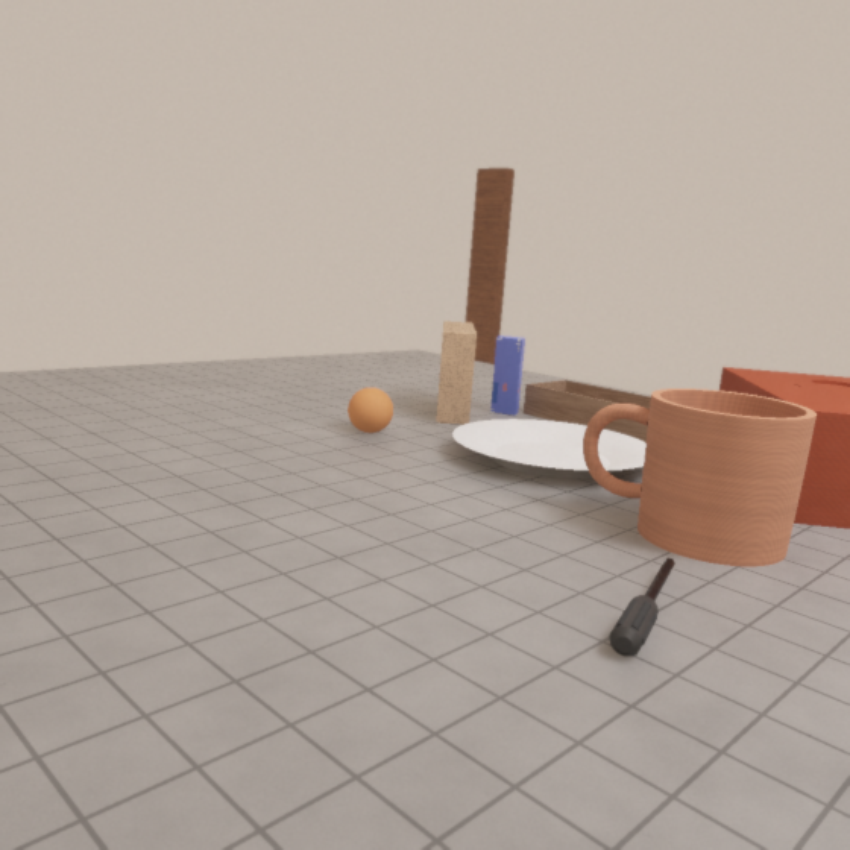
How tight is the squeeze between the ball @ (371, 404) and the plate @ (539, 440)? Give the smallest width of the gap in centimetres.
6.1 cm
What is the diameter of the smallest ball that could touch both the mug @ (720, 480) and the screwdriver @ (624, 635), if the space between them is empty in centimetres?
3.2 cm
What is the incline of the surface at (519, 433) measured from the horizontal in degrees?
22 deg
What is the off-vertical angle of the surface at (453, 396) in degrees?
0 deg
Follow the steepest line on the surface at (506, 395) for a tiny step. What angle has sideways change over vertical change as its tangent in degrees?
0 deg
